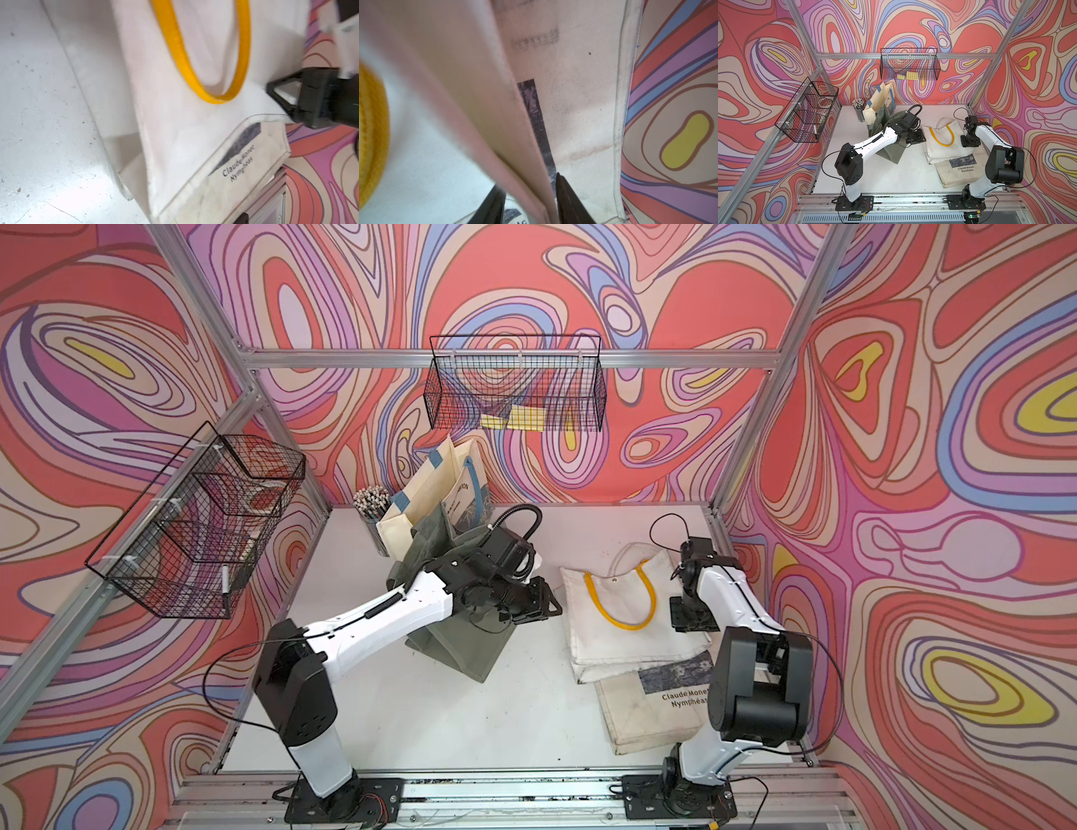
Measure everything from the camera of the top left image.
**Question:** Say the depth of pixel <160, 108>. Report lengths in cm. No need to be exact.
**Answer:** 20 centimetres

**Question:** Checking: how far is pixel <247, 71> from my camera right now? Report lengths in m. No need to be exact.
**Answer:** 0.29 metres

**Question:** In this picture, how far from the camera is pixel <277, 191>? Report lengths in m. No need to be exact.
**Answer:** 0.59 metres

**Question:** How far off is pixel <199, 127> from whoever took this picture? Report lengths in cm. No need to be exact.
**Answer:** 25 centimetres

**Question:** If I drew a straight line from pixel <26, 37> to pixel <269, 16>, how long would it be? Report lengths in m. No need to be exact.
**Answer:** 0.27 metres

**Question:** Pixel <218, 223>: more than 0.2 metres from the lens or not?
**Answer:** Yes

